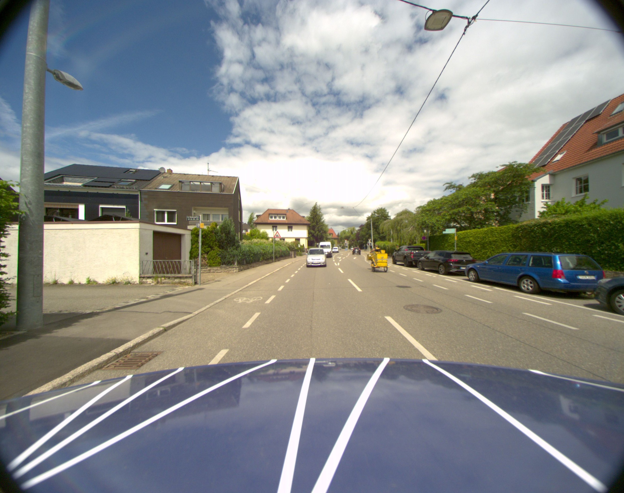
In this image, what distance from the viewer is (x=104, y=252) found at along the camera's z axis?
30.4ft

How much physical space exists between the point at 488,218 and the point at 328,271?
13.8 m

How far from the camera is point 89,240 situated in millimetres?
9309

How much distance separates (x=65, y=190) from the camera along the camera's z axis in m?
18.7

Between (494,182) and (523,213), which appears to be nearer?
(494,182)

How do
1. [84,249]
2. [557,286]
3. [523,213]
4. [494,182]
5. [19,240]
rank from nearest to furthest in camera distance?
[19,240] < [557,286] < [84,249] < [494,182] < [523,213]

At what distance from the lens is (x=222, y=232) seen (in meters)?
13.7

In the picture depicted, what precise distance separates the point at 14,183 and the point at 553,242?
17.8 metres

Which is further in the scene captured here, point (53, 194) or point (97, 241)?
point (53, 194)

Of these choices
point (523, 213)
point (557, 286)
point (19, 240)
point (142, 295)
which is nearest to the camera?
point (19, 240)

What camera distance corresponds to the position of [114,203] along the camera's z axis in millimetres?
19530

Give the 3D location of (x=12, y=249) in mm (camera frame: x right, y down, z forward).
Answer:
(-5204, 5, 3795)

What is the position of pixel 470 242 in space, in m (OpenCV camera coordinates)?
(11.52, -0.51, 16.10)

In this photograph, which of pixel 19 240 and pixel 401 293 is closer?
pixel 19 240

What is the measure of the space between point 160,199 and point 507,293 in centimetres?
2552

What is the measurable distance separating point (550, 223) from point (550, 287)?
603 centimetres

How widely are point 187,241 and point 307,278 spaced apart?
729cm

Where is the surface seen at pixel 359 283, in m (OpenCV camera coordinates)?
(2.15, 1.63, 10.32)

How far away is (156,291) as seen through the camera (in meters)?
8.45

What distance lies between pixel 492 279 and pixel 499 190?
40.5 ft

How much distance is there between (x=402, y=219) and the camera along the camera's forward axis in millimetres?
29756

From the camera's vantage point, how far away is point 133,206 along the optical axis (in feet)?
65.1

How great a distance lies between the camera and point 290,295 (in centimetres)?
804
